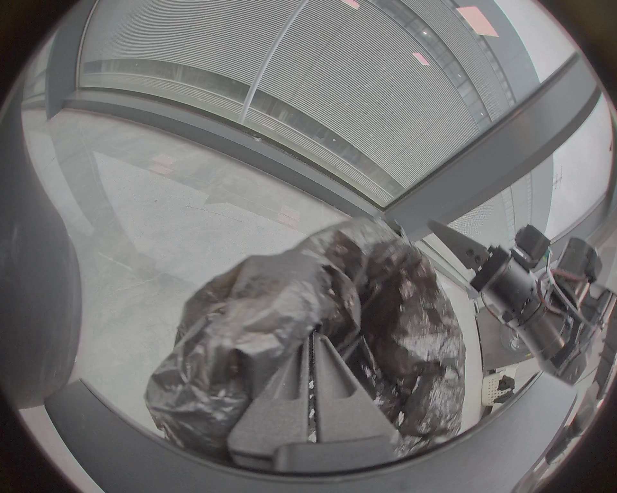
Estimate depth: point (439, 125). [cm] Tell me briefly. Point (439, 125) sits about 32cm away.
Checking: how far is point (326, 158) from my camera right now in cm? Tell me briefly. I'd estimate 46cm.
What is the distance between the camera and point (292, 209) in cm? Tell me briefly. I'd say 41cm.
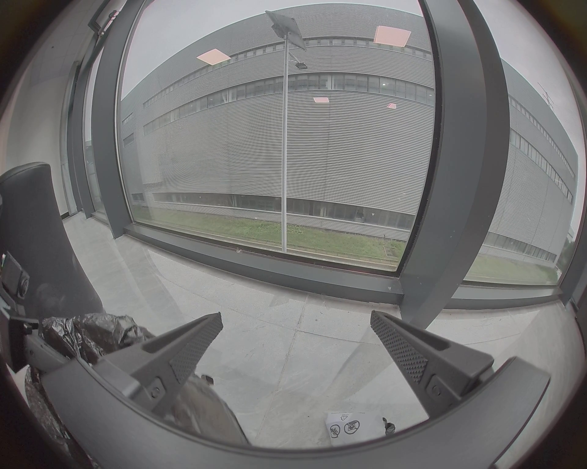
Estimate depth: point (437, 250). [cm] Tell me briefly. Point (437, 250) sits about 24cm away.
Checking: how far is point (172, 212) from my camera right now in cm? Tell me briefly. I'd estimate 59cm.
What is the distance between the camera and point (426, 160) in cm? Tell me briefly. I'd say 27cm.
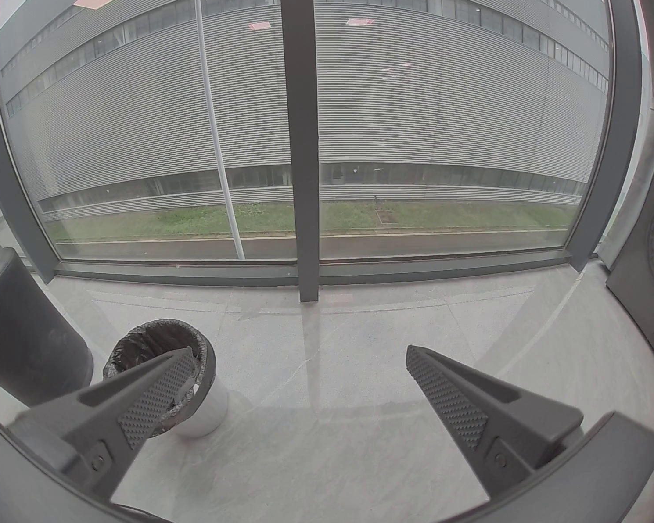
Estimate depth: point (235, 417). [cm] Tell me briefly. Point (235, 417) sits about 49cm away.
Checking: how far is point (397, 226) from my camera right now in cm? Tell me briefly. I'd estimate 80cm.
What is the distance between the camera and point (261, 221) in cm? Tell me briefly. I'd say 75cm.
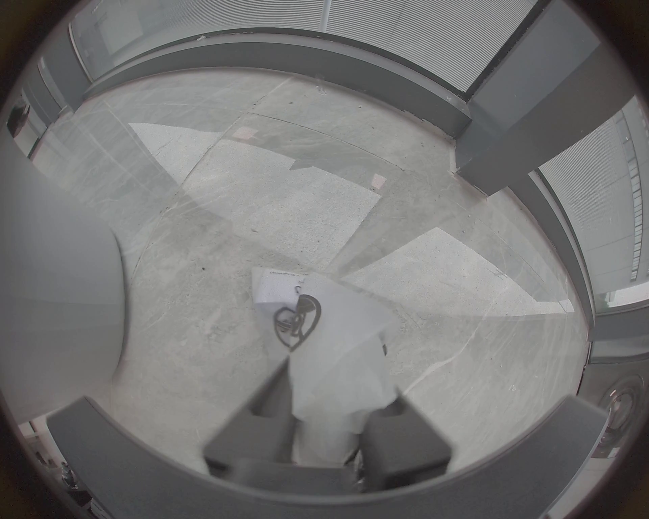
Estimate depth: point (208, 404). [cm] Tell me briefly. Point (208, 404) sits about 10cm away.
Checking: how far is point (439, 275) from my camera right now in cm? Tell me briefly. I'd estimate 15cm.
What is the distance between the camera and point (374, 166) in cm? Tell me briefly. I'd say 18cm.
